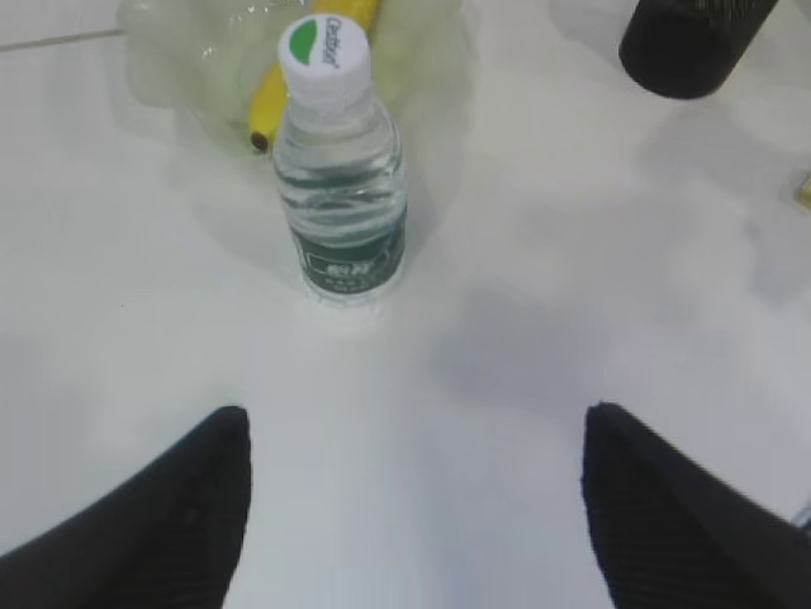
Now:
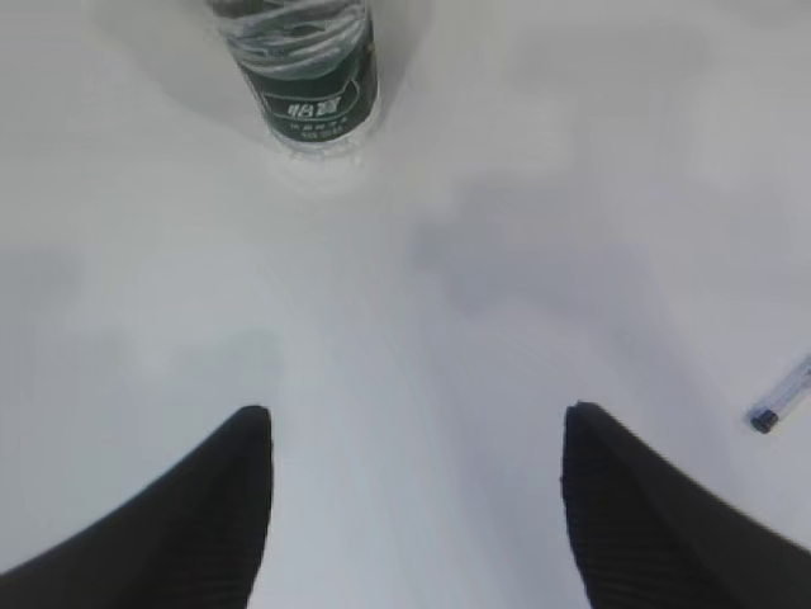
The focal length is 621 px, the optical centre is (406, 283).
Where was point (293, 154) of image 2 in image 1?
[319, 300]
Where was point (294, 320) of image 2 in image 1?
[301, 454]
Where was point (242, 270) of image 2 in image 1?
[259, 401]
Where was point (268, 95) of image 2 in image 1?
[312, 255]
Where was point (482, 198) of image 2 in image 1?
[484, 358]
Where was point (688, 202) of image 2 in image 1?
[669, 383]
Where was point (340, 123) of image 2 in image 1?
[368, 281]
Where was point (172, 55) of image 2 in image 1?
[226, 204]
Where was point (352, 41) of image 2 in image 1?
[391, 220]
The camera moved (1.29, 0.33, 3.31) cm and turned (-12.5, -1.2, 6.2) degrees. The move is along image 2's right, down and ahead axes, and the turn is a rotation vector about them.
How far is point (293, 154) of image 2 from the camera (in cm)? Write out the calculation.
Same point in image 1: (319, 300)
Lens distortion: small
With the camera's turn undone = (319, 300) rotated by (12.5, 1.2, -6.2) degrees = (326, 172)
Shift in x = 326 - 293 = 33 px
Pixels from centre = 326 - 406 = -80 px
Depth = (focal length * move right - pixels from centre * move ahead) / shift = (621 * 1.29 - (-80) * 3.31) / 33 = (801.09 - (-264.8)) / 33 = 1065.89 / 33 = 32.3 cm
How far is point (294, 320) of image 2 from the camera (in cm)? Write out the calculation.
Same point in image 1: (301, 454)
Lens distortion: small
With the camera's turn undone = (301, 454) rotated by (12.5, 1.2, -6.2) degrees = (329, 323)
Shift in x = 329 - 294 = 35 px
Pixels from centre = 329 - 406 = -77 px
Depth = (focal length * move right - pixels from centre * move ahead) / shift = (621 * 1.29 - (-77) * 3.31) / 35 = (801.09 - (-254.87)) / 35 = 1055.96 / 35 = 30.2 cm
